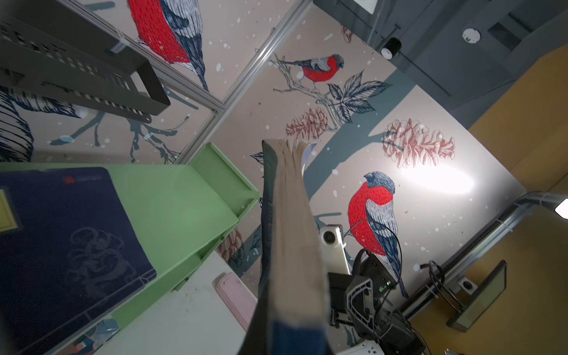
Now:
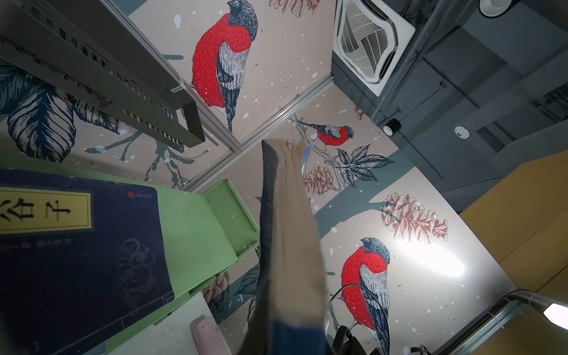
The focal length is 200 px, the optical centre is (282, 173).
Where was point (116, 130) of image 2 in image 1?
[75, 114]
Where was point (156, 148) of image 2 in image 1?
[130, 125]
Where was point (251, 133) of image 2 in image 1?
[230, 88]
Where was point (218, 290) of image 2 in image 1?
[234, 249]
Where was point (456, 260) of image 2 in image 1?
[464, 176]
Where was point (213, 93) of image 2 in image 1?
[171, 46]
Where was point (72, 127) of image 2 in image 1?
[20, 121]
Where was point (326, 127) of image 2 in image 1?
[312, 61]
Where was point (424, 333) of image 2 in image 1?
[433, 250]
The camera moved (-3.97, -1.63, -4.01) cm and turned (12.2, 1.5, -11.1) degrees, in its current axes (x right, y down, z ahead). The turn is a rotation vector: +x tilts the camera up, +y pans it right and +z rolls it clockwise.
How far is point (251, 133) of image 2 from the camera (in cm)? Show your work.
In image 1: (230, 88)
Lens distortion: small
With the camera's turn undone = (230, 88) rotated by (-12.2, -1.5, 11.1) degrees = (240, 126)
Shift in x = 240 - 251 = -11 px
Pixels from centre = 240 - 282 = -42 px
Depth = (focal length * move right - pixels from centre * move ahead) / shift = (200 * (-3.97) - (-42) * (-4.01)) / (-11) = (-794 - 168.42) / (-11) = -962.42 / (-11) = 87.5 cm
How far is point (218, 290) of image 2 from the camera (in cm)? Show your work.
In image 1: (234, 249)
Lens distortion: small, but non-square pixels can throw off triangulation
Estimated depth: about 81.2 cm
